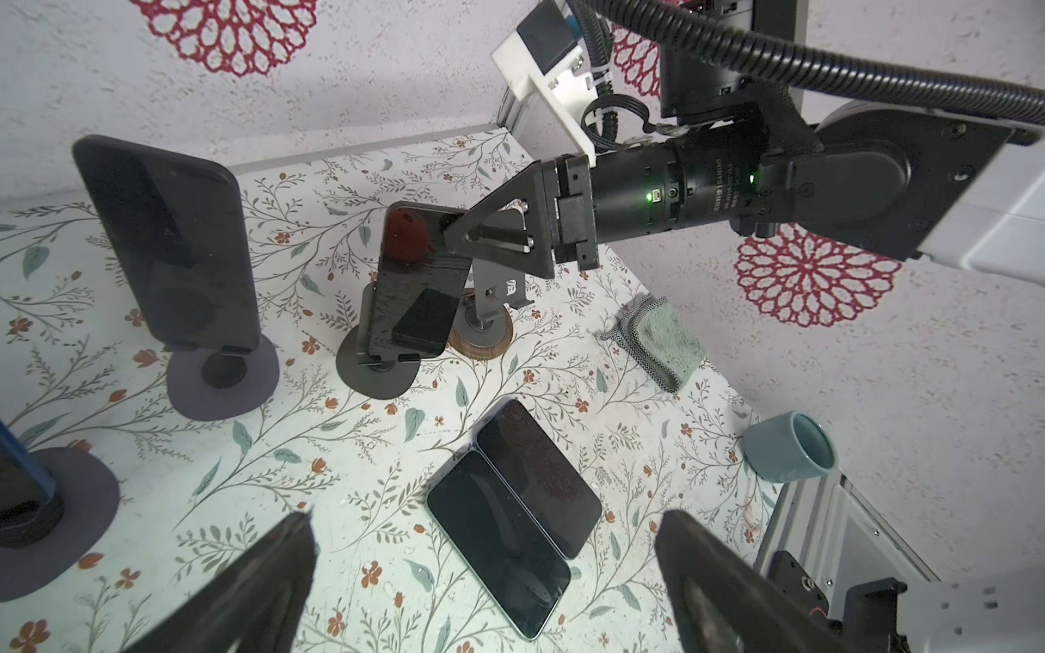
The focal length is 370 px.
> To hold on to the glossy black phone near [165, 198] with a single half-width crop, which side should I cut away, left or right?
Right.
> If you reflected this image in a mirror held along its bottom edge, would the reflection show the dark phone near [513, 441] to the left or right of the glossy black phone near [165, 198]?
Right.
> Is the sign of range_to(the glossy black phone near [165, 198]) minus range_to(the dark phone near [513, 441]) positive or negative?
Negative.
